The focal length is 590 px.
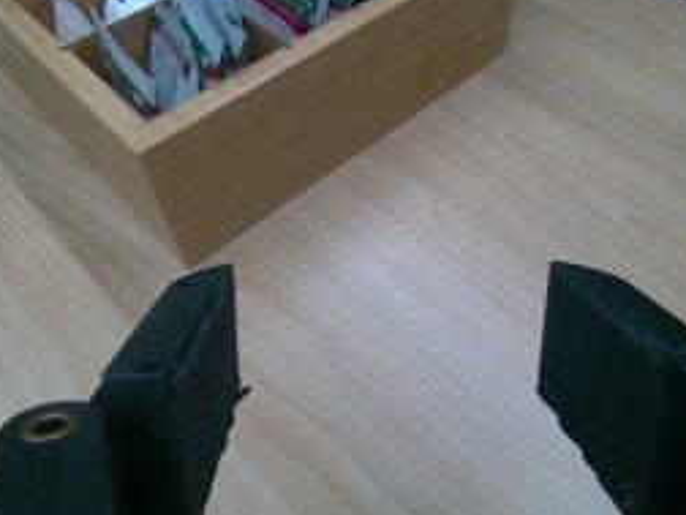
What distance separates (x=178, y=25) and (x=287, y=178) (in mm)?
81

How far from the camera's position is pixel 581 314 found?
0.293 ft

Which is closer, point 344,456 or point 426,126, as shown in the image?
point 344,456

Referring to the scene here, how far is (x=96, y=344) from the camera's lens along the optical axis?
9.96 inches

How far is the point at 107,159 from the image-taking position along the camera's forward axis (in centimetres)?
26.8

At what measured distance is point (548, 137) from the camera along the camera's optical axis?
1.044ft

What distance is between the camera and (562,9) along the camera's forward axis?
0.39m

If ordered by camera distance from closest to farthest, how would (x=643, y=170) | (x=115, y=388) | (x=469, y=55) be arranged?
1. (x=115, y=388)
2. (x=643, y=170)
3. (x=469, y=55)

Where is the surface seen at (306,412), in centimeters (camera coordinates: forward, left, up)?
(23.3, 1.4, -6.1)

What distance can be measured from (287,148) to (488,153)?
0.361 feet

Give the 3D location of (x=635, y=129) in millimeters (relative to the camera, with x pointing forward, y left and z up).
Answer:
(320, -158, 69)

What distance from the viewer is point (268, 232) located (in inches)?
11.24

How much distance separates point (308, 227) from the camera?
0.29 metres

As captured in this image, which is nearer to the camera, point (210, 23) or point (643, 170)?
point (210, 23)

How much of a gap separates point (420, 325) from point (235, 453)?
92 mm

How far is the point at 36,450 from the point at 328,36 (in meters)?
0.22

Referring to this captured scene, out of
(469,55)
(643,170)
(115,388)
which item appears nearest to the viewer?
(115,388)

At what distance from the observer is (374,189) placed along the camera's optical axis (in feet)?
0.98

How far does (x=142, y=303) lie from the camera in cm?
26.4

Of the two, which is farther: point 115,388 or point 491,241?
point 491,241

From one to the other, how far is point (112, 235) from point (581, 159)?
0.24 m

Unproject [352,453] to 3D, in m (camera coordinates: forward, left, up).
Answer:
(0.223, -0.004, -0.074)

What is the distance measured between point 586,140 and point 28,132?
30.9 cm
